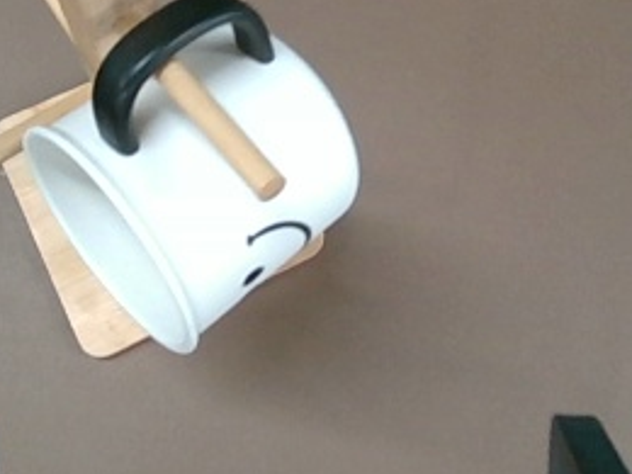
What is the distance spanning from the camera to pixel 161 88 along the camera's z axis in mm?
309

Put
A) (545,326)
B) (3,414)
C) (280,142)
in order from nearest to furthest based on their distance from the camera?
(280,142)
(3,414)
(545,326)

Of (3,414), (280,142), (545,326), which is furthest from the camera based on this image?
(545,326)

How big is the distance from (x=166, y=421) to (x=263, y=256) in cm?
28.0

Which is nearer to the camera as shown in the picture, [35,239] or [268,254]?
[268,254]

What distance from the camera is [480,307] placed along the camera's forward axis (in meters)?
0.607

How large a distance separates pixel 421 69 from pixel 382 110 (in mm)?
41

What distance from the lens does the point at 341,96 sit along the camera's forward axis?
62.0 cm

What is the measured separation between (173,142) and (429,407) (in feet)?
1.107

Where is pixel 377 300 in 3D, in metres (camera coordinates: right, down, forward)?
(0.039, 0.038, 0.601)

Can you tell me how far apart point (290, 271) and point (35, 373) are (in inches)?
6.43

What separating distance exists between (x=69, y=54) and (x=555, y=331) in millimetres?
361

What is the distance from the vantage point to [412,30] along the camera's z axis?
2.076 ft

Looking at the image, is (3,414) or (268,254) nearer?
(268,254)

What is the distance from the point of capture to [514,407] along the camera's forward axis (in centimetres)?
59.8

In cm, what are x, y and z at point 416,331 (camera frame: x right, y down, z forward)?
(6.3, 5.7, 60.1)

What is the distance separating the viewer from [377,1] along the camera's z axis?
634mm

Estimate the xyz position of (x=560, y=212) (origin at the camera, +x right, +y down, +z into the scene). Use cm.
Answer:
(16.1, -1.7, 62.2)

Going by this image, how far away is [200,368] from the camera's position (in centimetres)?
58.5

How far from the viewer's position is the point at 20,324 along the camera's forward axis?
57.9 centimetres

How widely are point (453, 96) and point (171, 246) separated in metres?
0.367

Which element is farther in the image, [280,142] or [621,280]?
[621,280]

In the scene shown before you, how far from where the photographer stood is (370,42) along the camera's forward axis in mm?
628
